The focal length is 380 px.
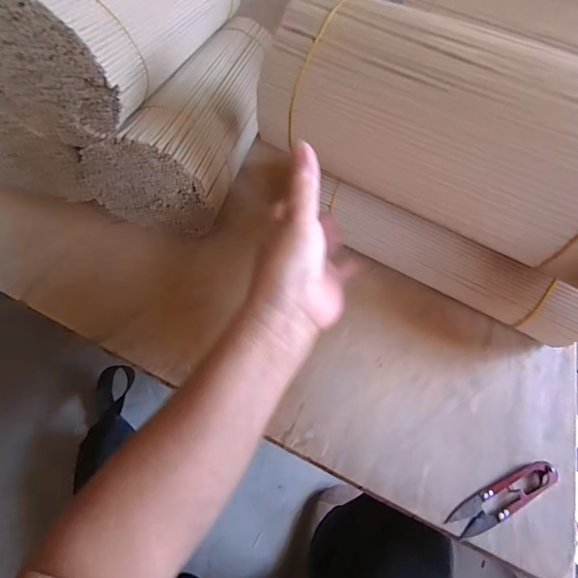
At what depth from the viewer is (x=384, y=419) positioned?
34.4 centimetres

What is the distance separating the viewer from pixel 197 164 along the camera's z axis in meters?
0.375

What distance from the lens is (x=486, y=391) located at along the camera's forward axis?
0.370 metres

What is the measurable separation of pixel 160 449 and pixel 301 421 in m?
0.142

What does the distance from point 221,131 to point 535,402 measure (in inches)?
16.72

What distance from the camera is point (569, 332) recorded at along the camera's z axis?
35.7 centimetres

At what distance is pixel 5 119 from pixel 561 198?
48.7 centimetres

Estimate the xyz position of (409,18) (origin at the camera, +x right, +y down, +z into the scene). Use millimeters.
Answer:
(91, -204, 285)

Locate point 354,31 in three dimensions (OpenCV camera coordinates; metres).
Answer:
(0.049, -0.194, 0.285)

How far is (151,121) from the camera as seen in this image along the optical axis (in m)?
0.371

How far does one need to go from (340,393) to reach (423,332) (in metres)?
0.118

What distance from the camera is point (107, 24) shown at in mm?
318

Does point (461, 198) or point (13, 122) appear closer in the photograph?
point (461, 198)

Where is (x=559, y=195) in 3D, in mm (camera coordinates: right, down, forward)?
(176, -61, 246)

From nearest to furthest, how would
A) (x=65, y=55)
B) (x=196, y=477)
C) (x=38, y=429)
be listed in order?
(x=196, y=477)
(x=65, y=55)
(x=38, y=429)

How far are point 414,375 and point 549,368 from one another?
0.142 meters

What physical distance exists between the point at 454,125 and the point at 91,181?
364 mm

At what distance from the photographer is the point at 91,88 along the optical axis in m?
0.328

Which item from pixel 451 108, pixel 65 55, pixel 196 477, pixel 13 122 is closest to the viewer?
pixel 196 477

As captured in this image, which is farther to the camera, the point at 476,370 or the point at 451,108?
the point at 476,370

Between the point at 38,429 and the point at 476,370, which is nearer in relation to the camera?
the point at 476,370

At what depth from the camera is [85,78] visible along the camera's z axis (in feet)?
1.049

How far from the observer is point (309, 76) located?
0.967 feet
